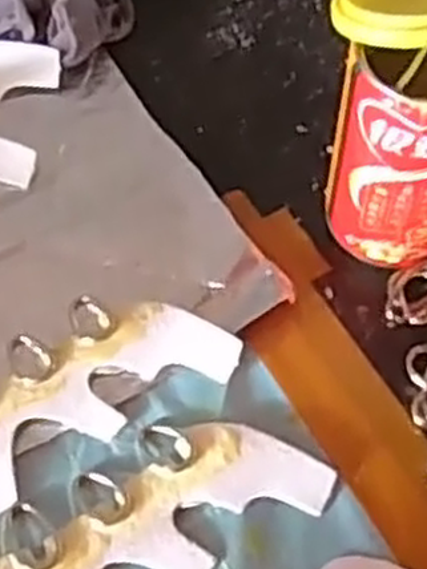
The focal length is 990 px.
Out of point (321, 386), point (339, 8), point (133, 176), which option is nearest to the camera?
point (339, 8)

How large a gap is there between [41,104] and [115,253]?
102 mm

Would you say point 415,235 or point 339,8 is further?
point 415,235

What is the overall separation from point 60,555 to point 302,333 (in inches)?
5.83

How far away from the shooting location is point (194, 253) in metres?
0.479

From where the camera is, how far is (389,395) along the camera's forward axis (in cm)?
44.2

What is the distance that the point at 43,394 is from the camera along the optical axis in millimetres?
440

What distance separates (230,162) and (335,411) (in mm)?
143

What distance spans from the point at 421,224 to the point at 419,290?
38 mm

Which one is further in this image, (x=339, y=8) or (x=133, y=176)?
(x=133, y=176)

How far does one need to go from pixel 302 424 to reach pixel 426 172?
4.72 inches

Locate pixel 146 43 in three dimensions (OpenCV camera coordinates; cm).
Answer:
(-3.7, -13.2, 54.5)

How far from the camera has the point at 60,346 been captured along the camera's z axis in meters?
0.451

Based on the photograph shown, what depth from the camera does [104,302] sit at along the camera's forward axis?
0.466 m

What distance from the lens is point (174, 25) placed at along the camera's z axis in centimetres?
55.3

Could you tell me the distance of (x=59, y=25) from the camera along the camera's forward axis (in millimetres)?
514

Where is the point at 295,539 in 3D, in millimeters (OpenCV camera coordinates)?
(34, 106, 411)

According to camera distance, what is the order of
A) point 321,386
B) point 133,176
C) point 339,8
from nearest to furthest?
point 339,8 < point 321,386 < point 133,176

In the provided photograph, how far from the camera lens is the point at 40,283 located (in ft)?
1.544

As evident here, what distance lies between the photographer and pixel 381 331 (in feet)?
1.502

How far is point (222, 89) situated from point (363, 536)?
248 mm

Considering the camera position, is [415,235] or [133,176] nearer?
[415,235]

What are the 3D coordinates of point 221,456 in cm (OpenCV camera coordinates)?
(0.3, 7.4, 42.3)
